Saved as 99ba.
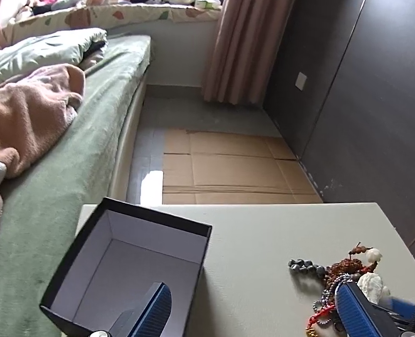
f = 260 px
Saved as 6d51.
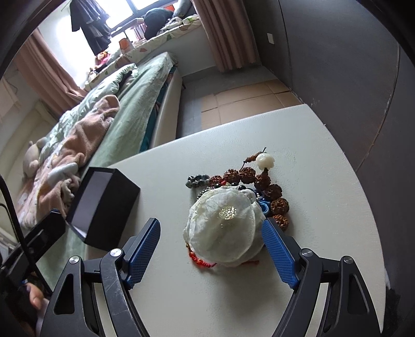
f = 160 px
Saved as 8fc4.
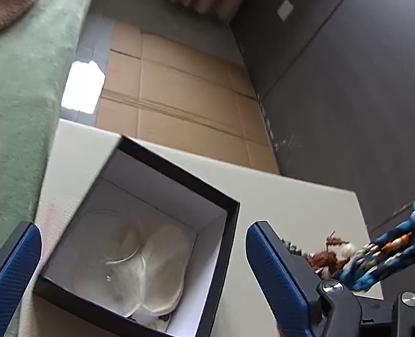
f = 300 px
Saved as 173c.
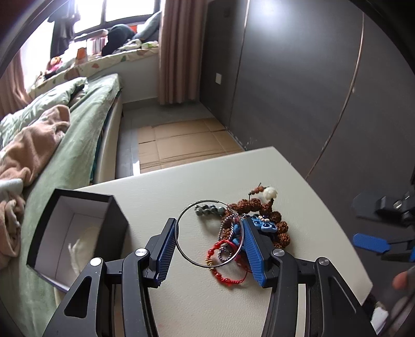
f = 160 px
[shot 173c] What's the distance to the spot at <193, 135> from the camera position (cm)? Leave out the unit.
113.2
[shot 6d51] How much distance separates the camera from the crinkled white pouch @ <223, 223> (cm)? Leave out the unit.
11.6
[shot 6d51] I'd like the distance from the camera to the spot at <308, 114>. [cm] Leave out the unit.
20.0
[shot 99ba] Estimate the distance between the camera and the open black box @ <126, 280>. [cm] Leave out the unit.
21.3
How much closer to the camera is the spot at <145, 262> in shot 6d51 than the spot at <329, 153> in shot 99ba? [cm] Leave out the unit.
93.8
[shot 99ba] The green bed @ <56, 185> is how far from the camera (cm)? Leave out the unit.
30.7
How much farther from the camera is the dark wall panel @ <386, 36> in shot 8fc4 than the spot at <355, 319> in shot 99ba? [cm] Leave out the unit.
69.0
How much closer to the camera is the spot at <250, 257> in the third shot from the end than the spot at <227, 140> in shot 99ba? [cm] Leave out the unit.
122.8
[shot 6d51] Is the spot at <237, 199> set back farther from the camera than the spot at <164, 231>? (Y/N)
N
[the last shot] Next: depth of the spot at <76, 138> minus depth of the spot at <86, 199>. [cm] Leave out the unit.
18.1
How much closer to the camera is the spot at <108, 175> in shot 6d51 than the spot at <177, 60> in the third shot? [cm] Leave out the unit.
97.4
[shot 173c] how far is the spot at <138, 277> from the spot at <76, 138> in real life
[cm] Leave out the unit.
47.2
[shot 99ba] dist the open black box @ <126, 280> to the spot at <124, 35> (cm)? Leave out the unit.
145.3
